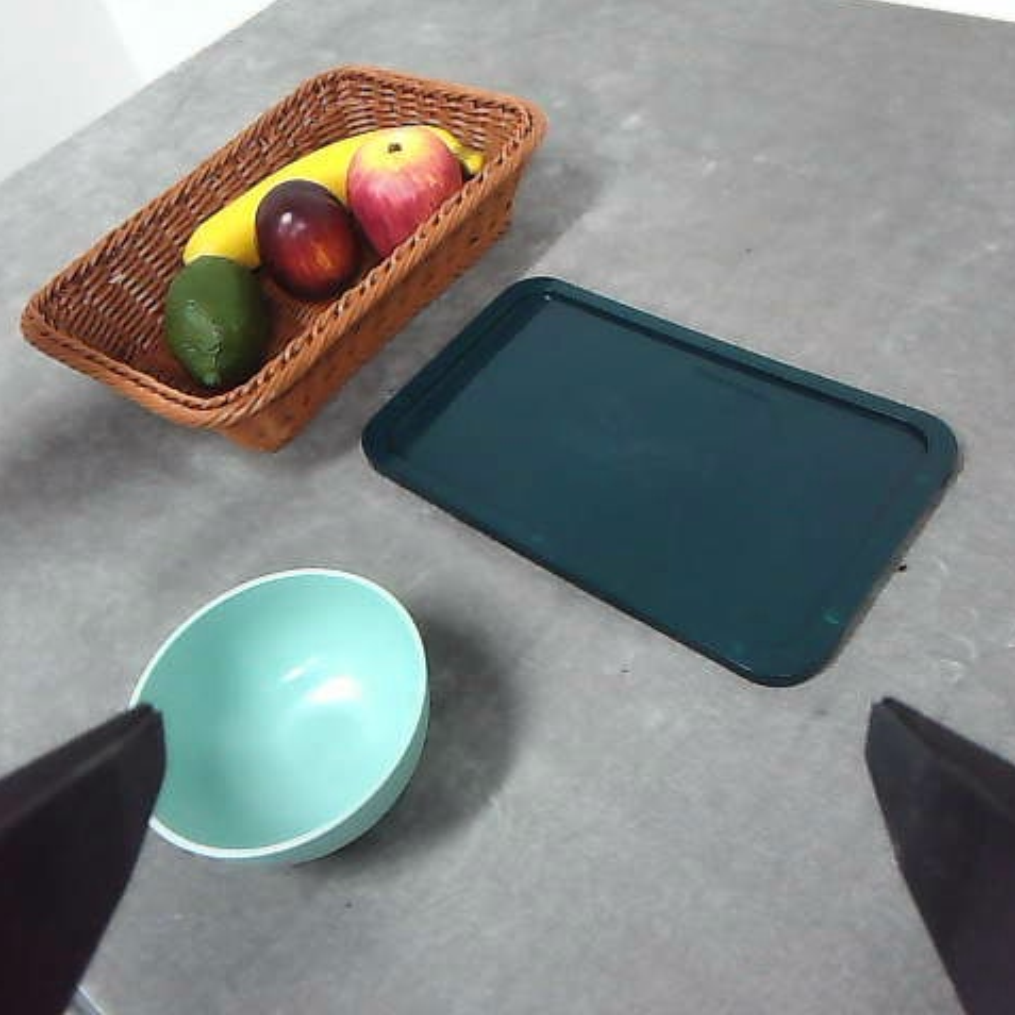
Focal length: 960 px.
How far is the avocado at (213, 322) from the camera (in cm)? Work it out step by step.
Real span ~ 5.4 cm
Endpoints: (164, 322), (269, 322)
Apparent span = 269 - 164 = 105 px
Depth = focal length * real span / apparent span = 960 * 5.4 / 105 = 49.4 cm
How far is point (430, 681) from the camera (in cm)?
42.3
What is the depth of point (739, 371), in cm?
50.0
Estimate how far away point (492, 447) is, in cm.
49.7
